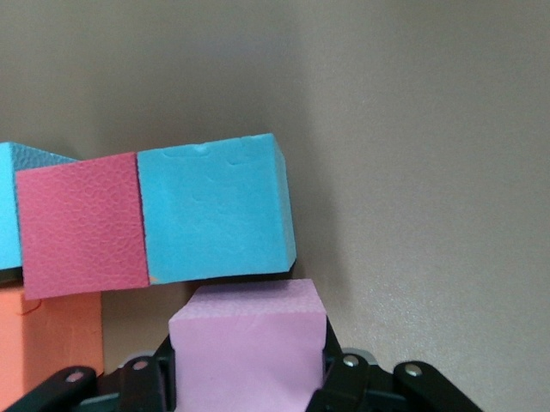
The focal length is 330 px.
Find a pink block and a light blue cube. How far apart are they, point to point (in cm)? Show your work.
Pink block: at (81, 219), depth ≈ 14.8 cm
Light blue cube: at (218, 218), depth ≈ 13.9 cm
Gap in the image plane ≈ 6.3 cm
Depth gap = 14.8 - 13.9 = 0.9 cm
Distance = sqrt(gap in the image plane^2 + depth gap^2) = sqrt(6.3^2 + 0.9^2) = 6.4 cm
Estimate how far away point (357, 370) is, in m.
0.108
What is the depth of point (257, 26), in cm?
20.5
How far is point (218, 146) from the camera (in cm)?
14.0
